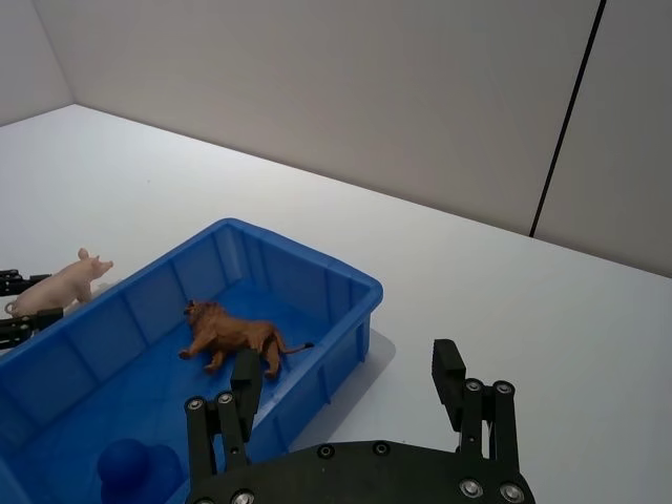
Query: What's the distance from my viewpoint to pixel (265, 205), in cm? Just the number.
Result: 54.6
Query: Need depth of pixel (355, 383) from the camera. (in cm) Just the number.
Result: 33.1
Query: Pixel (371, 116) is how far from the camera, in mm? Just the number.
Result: 509
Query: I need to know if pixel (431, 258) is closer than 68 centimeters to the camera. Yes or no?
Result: Yes
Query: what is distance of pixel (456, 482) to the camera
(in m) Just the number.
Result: 0.104
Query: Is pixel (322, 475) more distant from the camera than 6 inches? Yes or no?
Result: No
